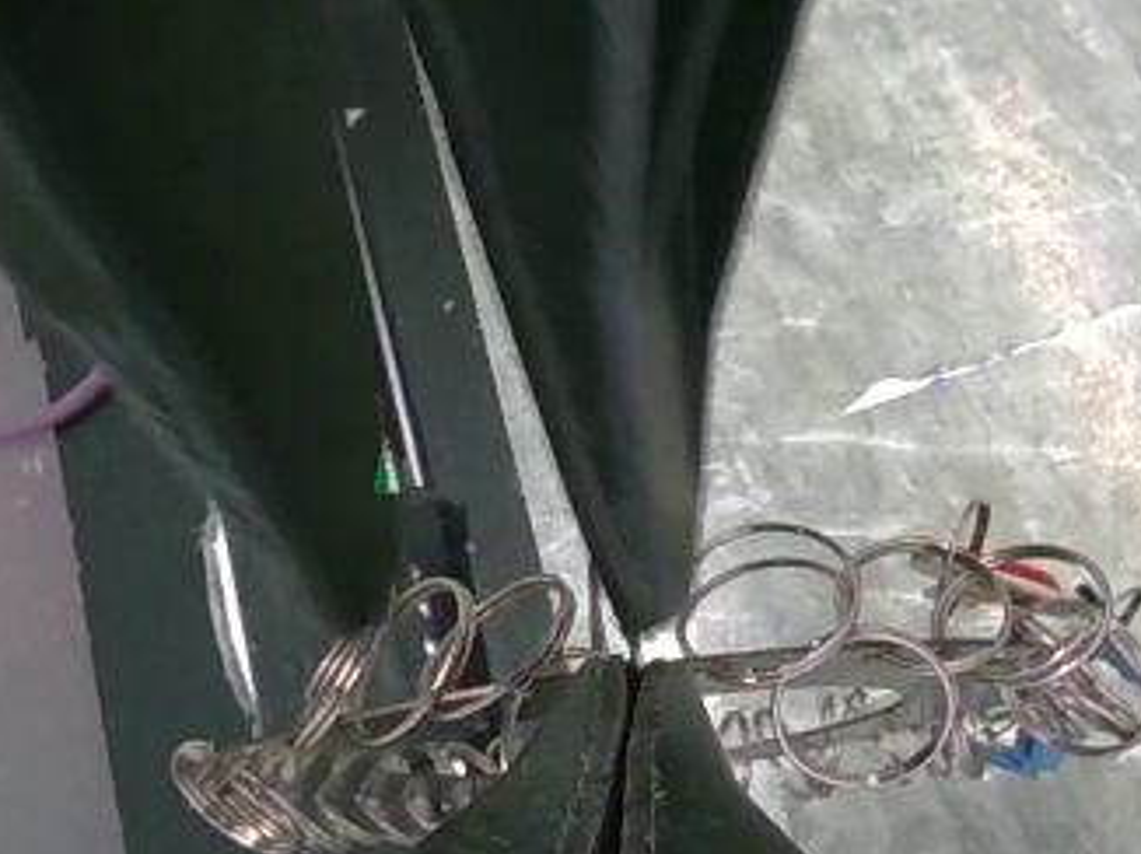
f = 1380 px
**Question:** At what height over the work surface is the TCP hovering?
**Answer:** I'd estimate 24.2 centimetres.

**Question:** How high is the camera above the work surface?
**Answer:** It's 38.5 centimetres up.

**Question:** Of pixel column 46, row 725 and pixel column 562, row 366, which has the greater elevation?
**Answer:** It's pixel column 562, row 366.

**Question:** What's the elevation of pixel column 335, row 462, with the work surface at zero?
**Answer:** It's 26.9 centimetres up.

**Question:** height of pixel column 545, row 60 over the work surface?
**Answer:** Its height is 31.1 centimetres.

